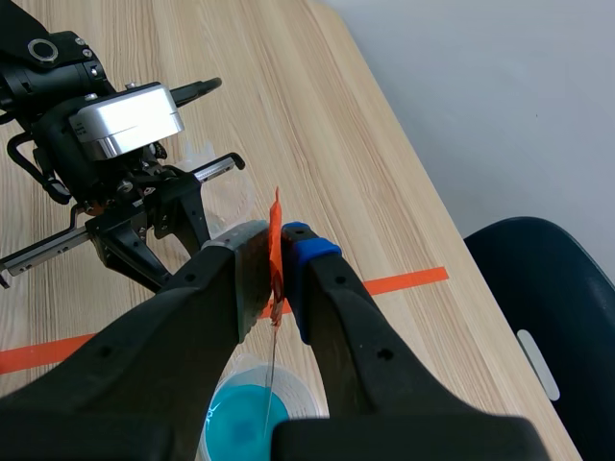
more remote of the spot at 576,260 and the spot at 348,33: the spot at 348,33
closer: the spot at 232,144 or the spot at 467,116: the spot at 232,144
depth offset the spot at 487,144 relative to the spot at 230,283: 865 millimetres
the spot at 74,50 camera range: 240 millimetres
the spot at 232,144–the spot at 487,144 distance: 714 millimetres
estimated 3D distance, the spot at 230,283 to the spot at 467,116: 969 millimetres
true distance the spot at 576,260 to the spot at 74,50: 650 millimetres
